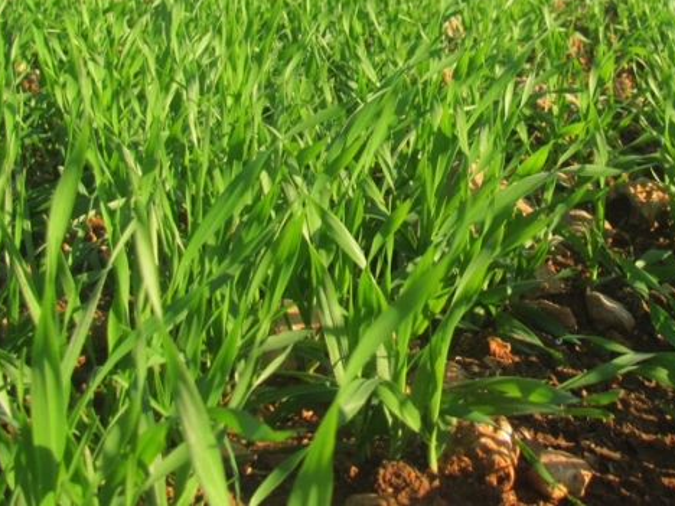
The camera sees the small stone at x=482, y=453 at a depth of 0.71 meters.
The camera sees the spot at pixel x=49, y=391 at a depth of 0.53 meters.
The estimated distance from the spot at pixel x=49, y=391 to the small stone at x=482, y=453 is 0.27 meters.
